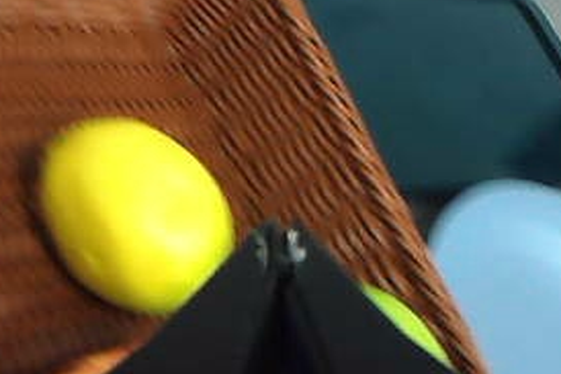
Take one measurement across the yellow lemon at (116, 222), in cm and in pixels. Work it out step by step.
Actual size ≈ 5.7 cm
Opposite edges: (69, 270), (188, 152)
Apparent size = √((188 − 69)² + (270 − 152)²) = 168 px
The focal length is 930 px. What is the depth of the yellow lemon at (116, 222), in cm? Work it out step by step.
Distance = focal length × actual size ÷ apparent size = 930 × 5.7 ÷ 168 = 31.6 cm
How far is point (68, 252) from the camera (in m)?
0.316
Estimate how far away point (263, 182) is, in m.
0.394
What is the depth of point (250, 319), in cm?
10.1
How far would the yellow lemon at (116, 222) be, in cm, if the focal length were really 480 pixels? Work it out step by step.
Distance = focal length × actual size ÷ apparent size = 480 × 5.7 ÷ 168 = 16.3 cm
